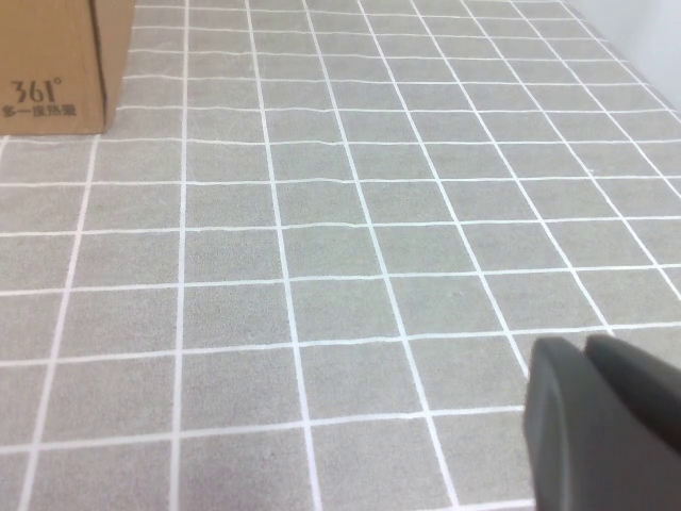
Query: Which object has the greater depth, the point at (533, 183) or the point at (60, 455)?
Result: The point at (533, 183) is further.
Query: Which is more close to camera, the point at (175, 492) or the point at (427, 205)?
Result: It's the point at (175, 492).
Query: Let me know the depth of the point at (425, 305).
Result: Depth: 30.2 centimetres.
Query: Next: the point at (667, 125) or the point at (301, 208), which is closer to the camera?
Result: The point at (301, 208) is in front.
Query: How much distance lies between the point at (427, 205) and the point at (533, 183), point to point?
Result: I'd say 7.3 centimetres.
Query: I'd like to know the distance between the point at (175, 492) and the point at (301, 208).
Result: It's about 16.9 centimetres.
Query: Can you measure the point at (667, 125) to the point at (425, 305)?
Result: I get 27.1 centimetres.
